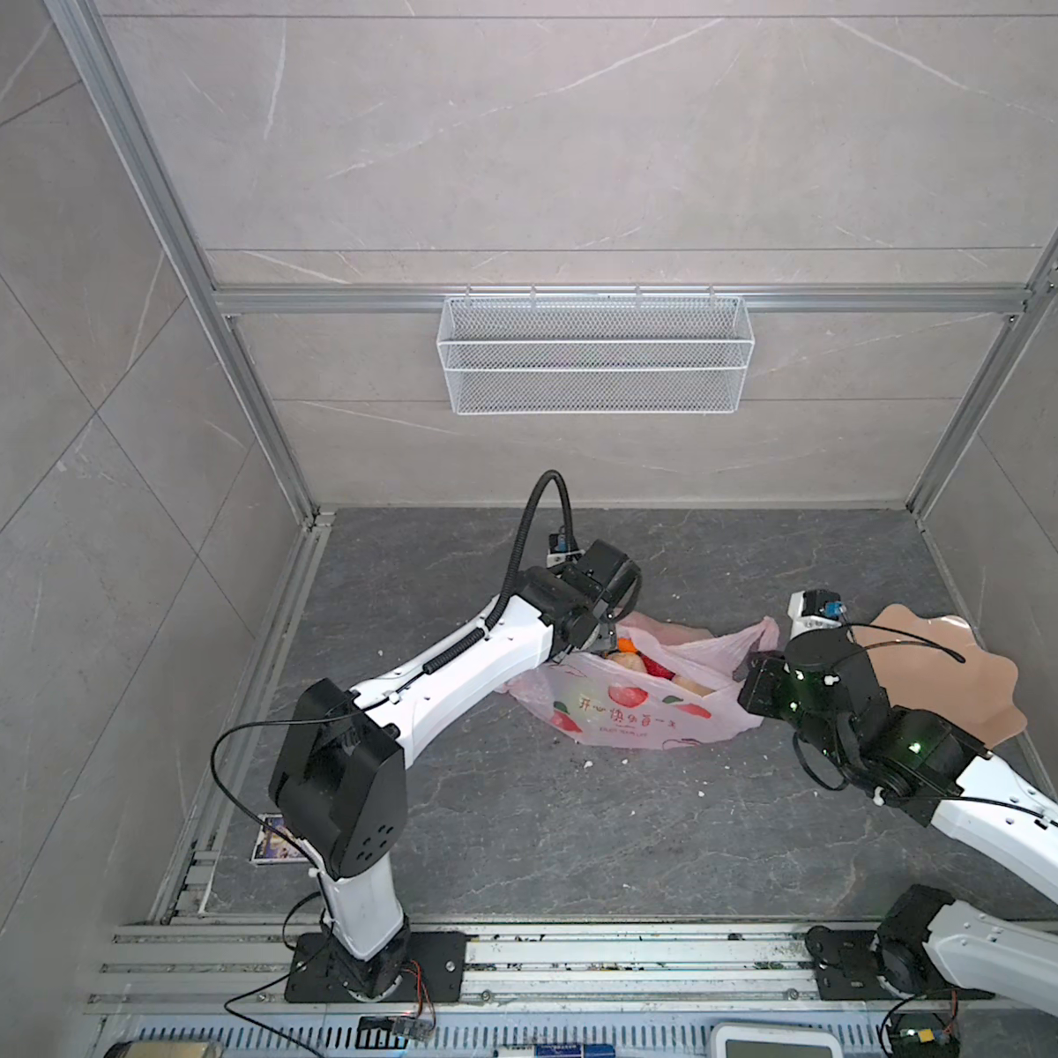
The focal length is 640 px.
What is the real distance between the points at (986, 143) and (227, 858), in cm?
132.0
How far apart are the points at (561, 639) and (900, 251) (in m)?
0.754
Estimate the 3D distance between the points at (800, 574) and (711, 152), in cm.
66.8
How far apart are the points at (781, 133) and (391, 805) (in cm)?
85.9
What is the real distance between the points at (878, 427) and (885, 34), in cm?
56.7
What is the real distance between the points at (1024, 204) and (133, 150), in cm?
113.6
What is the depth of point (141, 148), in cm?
78.0
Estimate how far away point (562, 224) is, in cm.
86.1
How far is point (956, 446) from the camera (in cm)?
113.2
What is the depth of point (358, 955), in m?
0.619
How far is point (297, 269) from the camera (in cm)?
91.6
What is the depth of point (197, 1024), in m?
0.712
